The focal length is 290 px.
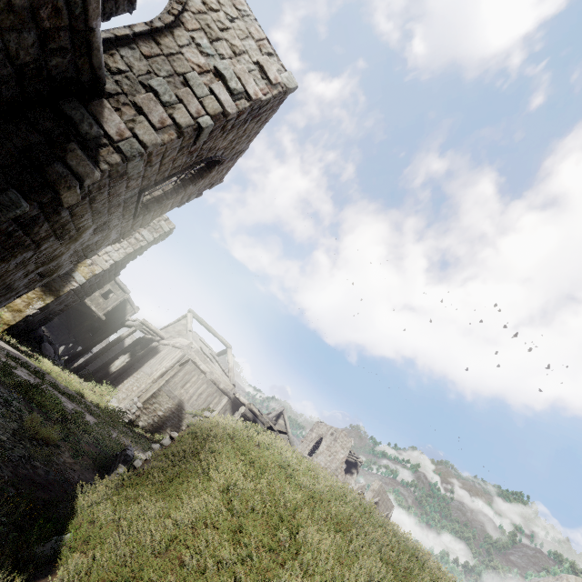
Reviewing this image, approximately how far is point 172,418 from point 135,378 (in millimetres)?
3609

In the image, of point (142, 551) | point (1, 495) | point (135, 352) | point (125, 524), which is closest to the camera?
point (142, 551)

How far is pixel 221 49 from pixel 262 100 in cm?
132

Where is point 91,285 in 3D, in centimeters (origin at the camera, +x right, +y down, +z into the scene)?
(-1225, -31, 1786)

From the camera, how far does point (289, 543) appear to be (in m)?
3.35

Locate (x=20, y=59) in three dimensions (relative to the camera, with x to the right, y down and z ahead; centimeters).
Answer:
(-365, -313, 393)

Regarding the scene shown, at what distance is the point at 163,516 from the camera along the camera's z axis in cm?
410

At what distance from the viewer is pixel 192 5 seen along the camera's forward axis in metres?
6.41

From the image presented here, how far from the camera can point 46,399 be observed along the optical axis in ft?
31.7

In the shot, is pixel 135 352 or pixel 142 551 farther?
pixel 135 352

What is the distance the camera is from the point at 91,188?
5.47 m

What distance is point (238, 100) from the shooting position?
6.78 metres

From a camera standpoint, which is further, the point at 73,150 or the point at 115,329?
the point at 115,329

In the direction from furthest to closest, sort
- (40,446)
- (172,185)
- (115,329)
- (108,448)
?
(115,329), (108,448), (172,185), (40,446)

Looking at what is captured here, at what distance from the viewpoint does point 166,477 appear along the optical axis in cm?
515

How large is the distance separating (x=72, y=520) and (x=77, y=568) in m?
1.07

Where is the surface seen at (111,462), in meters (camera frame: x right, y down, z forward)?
(-5.70, 5.44, 9.24)

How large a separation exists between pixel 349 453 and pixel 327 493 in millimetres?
35513

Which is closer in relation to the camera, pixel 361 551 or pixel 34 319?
pixel 361 551

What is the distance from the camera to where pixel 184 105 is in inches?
238

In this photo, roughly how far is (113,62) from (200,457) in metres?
7.59

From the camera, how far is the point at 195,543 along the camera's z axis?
3.36 meters

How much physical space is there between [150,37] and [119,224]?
475 cm
